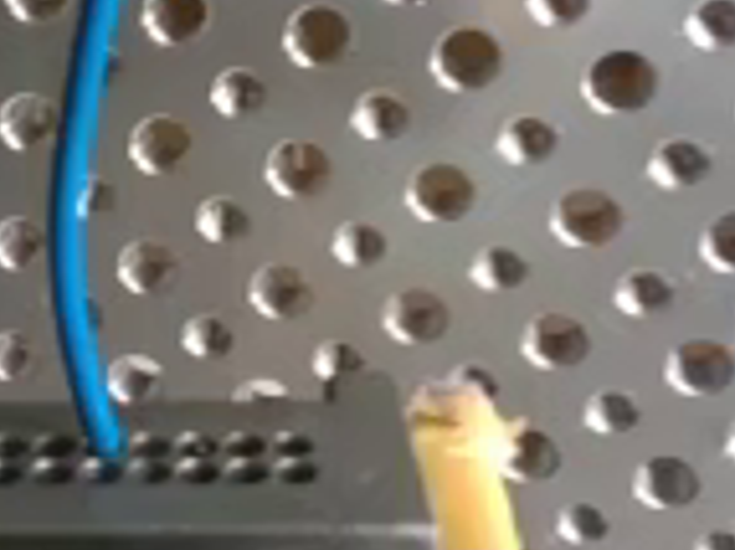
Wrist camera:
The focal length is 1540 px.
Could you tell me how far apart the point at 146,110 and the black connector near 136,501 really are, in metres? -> around 0.113 m
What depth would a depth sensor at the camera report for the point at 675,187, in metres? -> around 0.220 m
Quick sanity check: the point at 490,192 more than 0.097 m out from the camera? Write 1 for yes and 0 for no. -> 1
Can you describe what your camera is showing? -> A blue wire runs into a dark connector with two rows of holes, in front of a grey metal plate full of round holes, with a yellowish, rough-tipped piece at the bottom.
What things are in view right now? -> A blue wire, a dark connector, a perforated metal plate and a yellowish rough-tipped piece.
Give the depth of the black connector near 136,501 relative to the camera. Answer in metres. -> around 0.114 m
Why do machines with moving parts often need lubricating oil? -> Oil reduces friction between the moving parts, so they wear less and stay cooler.
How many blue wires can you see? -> Just one.
